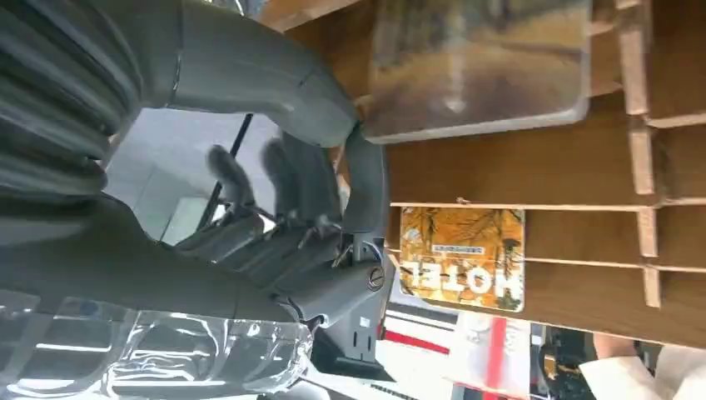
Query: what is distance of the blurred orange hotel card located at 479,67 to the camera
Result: Its depth is about 9.2 centimeters.
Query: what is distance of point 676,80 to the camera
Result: Its depth is about 8.8 centimeters.
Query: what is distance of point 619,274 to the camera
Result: Its depth is about 13.6 centimeters.
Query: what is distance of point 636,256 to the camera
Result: Its depth is about 11.6 centimeters.
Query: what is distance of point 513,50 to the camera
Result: Its depth is about 8.6 centimeters.
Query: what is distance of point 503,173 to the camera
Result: Its depth is about 12.9 centimeters.
